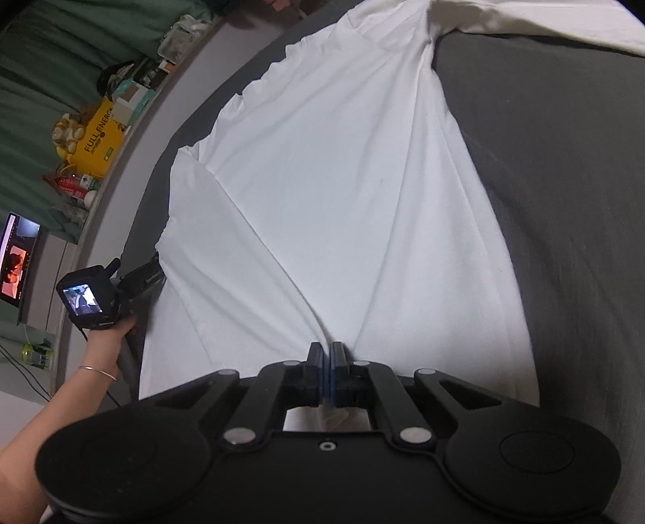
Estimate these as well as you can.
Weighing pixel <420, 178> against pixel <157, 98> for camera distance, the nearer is pixel <420, 178>.
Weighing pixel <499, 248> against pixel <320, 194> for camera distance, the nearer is pixel <499, 248>.
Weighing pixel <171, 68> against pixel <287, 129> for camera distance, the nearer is pixel <287, 129>.
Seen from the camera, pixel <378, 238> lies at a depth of 16.1 centimeters.
